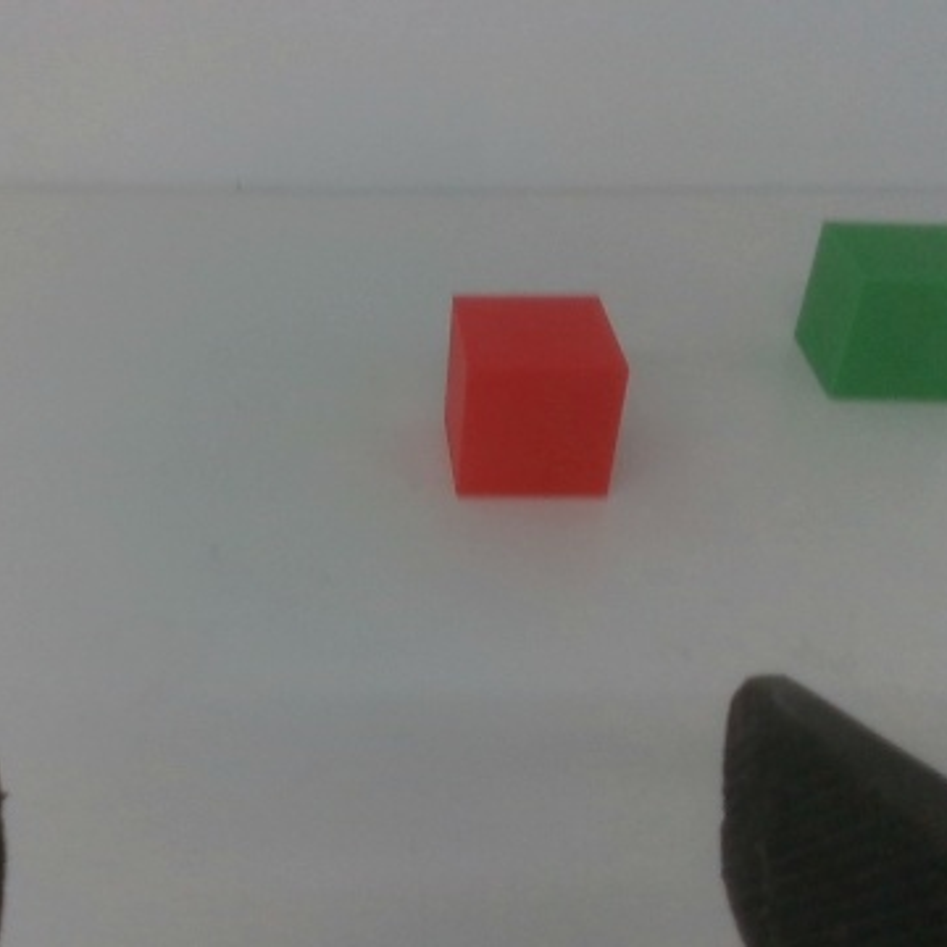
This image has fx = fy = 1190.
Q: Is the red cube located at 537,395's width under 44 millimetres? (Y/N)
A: N
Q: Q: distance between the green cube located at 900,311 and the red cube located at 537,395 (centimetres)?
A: About 15.1 centimetres apart.
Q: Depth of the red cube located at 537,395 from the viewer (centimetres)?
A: Maybe 37.4 centimetres.
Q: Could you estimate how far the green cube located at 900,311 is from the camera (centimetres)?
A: 42.7 centimetres from the camera.
